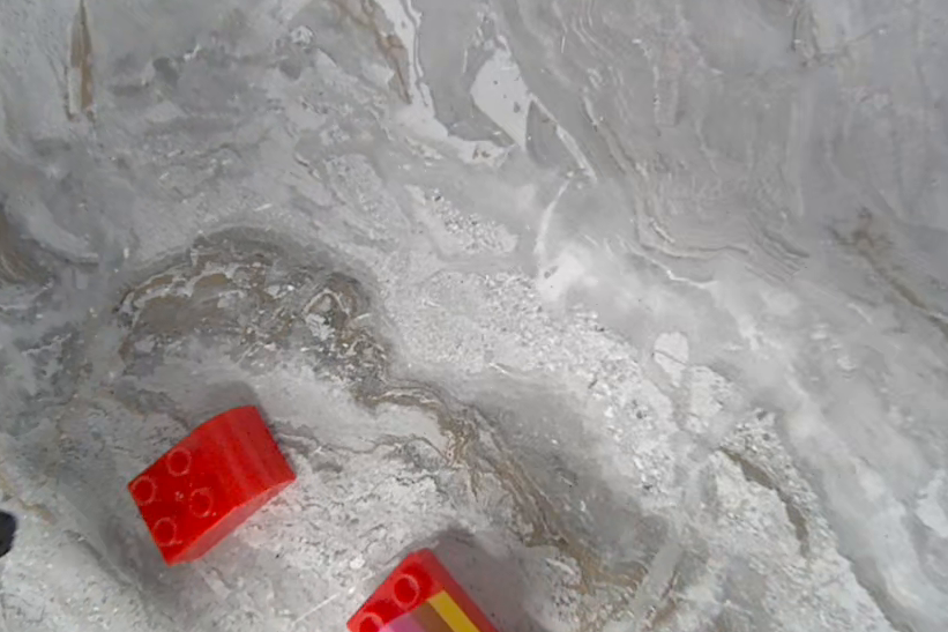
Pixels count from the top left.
I need the width of the red lego brick near (226,471). Measure in cm. Answer in a sentence.
A grasp on the red lego brick near (226,471) requires a jaw opening of about 3 cm.

From this vantage point, how far off is the red lego brick near (226,471)? Measure in cm. Answer in a sentence.
The red lego brick near (226,471) lies at roughly 27 cm from the camera.

